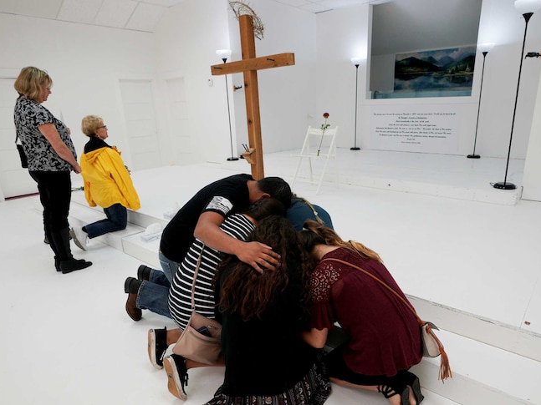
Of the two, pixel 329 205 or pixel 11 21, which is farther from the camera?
pixel 11 21

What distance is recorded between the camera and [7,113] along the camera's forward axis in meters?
5.09

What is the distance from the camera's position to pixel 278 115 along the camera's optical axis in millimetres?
6401

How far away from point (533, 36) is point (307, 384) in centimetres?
535

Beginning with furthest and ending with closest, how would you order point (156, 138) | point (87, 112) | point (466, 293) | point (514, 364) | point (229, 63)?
1. point (156, 138)
2. point (87, 112)
3. point (229, 63)
4. point (466, 293)
5. point (514, 364)

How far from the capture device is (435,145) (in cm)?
566

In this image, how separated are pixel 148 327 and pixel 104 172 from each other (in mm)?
1612

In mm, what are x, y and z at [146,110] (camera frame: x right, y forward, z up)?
(-2350, 6665, 1749)

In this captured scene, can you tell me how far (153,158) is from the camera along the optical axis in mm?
6915

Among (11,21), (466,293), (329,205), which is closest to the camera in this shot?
(466,293)

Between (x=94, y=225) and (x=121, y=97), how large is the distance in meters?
3.81

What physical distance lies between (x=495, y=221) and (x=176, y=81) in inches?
224

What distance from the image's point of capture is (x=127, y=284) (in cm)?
205

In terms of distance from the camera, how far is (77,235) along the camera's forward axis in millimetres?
3210

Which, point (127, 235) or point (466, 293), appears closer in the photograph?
point (466, 293)

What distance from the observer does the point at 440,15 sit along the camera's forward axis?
6081mm

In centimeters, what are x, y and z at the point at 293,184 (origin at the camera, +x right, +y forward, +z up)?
(29, 434, 22)

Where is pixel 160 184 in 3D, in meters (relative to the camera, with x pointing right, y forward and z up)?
(-1.51, 4.79, 0.24)

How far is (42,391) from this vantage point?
1.62 meters

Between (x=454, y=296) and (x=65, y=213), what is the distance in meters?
2.69

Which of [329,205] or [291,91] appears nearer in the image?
[329,205]

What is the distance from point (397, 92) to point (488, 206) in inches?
152

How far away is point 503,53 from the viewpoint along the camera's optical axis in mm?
4769
